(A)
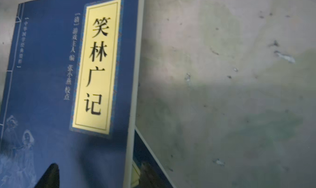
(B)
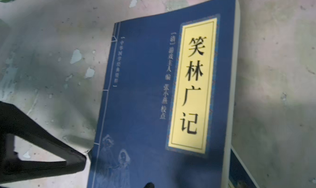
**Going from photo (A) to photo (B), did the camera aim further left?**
yes

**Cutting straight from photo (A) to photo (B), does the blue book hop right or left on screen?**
right

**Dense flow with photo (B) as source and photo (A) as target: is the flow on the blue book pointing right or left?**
left

